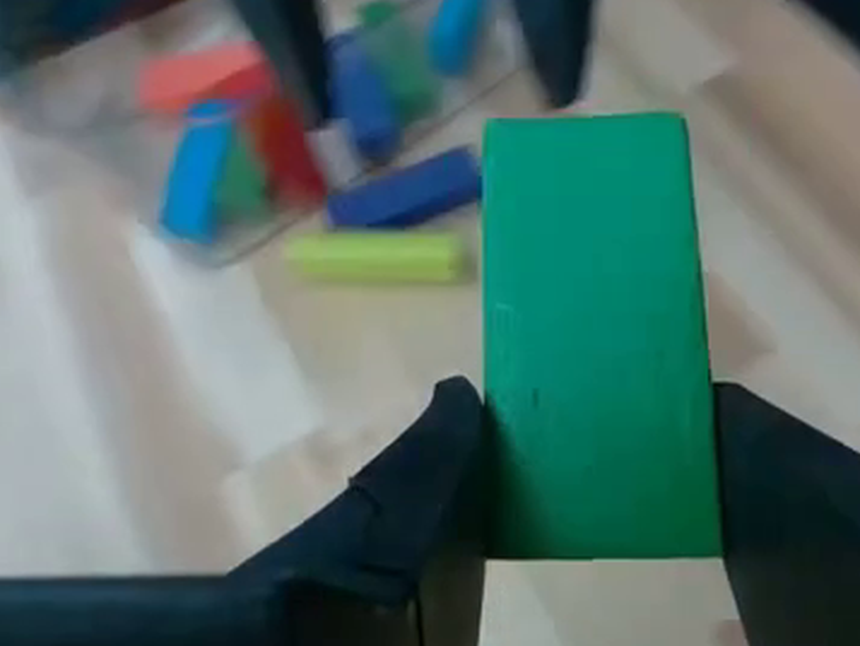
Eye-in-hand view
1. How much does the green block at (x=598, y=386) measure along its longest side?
2.3 inches
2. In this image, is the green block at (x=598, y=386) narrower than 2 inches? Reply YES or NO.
YES
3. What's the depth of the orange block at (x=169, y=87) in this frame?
15.9 inches
